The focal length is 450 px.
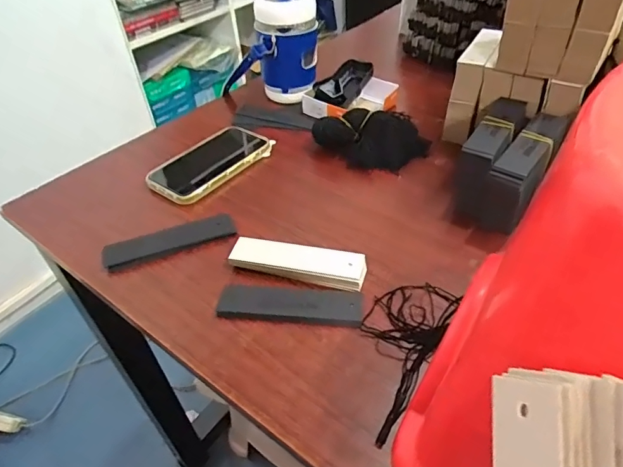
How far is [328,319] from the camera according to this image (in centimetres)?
38.6

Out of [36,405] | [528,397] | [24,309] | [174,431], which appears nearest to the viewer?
[528,397]

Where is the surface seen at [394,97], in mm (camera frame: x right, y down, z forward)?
(119, -196, 649)

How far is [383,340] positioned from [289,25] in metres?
0.497

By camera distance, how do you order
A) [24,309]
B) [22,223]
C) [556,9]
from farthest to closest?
[24,309]
[22,223]
[556,9]

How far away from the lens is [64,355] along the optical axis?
4.067 feet

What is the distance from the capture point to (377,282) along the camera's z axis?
0.418m

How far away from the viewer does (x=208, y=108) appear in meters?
0.703

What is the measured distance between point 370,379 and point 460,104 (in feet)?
1.256

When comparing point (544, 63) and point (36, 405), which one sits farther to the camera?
point (36, 405)

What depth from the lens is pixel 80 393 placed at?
3.778 feet

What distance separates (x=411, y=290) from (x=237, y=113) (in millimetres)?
425

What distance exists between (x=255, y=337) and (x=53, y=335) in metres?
1.136

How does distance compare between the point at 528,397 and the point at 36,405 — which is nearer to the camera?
the point at 528,397

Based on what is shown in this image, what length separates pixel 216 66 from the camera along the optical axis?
1672mm

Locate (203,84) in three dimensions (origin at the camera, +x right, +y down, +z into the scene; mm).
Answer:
(-399, -551, 1664)

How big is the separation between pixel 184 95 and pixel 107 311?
1.147 meters

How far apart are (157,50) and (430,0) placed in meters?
1.117

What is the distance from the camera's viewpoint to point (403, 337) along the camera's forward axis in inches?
14.60

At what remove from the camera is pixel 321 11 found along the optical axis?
91.72 inches

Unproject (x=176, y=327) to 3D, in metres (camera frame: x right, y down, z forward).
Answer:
(-0.117, 0.082, 0.392)

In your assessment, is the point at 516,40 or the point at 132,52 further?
the point at 132,52

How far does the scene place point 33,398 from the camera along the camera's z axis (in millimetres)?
1149
